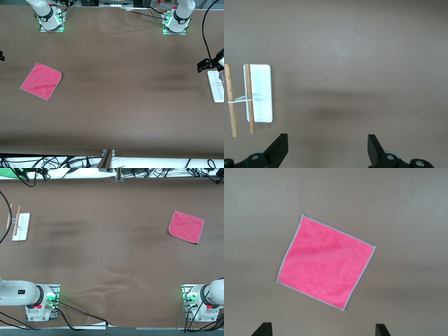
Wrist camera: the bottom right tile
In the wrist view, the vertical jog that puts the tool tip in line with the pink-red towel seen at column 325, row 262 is 0.7 inches up.
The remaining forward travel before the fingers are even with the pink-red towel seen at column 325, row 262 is 15.2 inches.
